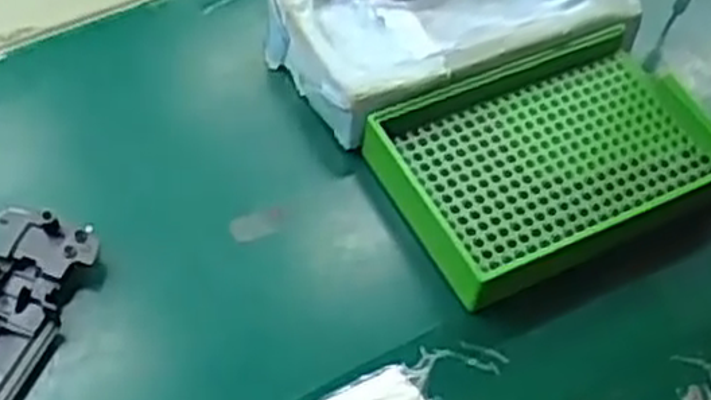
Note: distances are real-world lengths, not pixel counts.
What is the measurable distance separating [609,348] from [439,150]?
0.351ft

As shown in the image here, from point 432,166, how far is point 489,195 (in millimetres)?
27

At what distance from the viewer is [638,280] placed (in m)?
0.410

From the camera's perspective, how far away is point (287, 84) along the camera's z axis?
1.506 feet

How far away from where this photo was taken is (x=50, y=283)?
37.3cm

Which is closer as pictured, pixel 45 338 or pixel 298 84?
pixel 45 338

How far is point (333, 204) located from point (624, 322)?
0.711ft

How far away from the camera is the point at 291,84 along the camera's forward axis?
458 millimetres

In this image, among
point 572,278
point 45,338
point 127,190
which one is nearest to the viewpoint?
point 45,338

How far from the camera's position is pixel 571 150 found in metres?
0.430

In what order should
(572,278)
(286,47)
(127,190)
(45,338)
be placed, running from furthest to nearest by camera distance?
(127,190) > (286,47) > (572,278) > (45,338)

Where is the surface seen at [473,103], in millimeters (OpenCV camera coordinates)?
(52, -43, 437)

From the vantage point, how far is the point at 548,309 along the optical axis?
399 millimetres

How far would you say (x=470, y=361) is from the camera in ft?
1.247

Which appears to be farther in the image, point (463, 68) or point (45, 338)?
point (463, 68)

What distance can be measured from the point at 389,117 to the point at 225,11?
4.36 inches

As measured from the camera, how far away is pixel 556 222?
40.6 centimetres

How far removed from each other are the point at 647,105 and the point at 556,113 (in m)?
0.041

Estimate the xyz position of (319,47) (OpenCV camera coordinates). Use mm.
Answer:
(-15, -65, 427)

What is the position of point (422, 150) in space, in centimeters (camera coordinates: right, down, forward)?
(2.8, -2.1, 42.1)

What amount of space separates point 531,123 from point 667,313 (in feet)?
0.326

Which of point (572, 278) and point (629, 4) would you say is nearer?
point (572, 278)

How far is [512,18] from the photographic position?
0.462m
